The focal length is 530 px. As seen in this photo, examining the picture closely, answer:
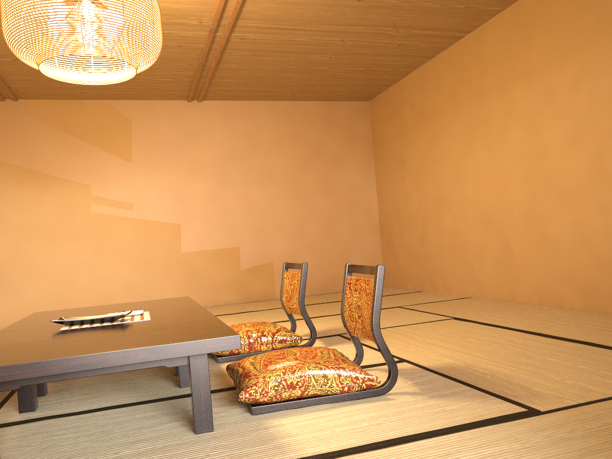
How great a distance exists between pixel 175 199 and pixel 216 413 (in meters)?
4.48

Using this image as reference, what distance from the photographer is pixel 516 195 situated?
451 centimetres

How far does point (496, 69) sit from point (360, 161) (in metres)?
2.63

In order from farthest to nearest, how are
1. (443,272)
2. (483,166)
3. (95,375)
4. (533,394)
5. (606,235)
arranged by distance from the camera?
(443,272) → (483,166) → (606,235) → (533,394) → (95,375)

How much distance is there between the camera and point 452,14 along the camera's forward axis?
14.7 ft

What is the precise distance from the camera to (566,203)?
13.1 ft

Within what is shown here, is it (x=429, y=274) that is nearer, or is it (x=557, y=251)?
(x=557, y=251)

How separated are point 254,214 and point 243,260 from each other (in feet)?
1.93

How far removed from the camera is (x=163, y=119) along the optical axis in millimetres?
6290

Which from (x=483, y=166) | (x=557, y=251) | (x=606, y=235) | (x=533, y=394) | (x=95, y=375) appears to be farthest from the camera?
(x=483, y=166)

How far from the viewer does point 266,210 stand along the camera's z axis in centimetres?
664

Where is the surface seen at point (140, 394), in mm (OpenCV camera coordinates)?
(-798, 745, 2551)

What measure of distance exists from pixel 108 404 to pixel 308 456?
1196 mm

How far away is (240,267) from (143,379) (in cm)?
367

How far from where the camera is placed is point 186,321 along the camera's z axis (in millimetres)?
2382

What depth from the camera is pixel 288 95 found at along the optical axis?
654 centimetres

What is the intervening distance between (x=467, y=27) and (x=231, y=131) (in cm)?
299

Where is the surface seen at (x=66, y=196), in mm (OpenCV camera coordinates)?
(-2684, -484, 5943)

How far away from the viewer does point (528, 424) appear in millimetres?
1768

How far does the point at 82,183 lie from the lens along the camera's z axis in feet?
19.7

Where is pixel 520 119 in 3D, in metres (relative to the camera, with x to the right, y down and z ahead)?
(1.78, -1.00, 4.40)

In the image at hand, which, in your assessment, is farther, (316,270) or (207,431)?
(316,270)
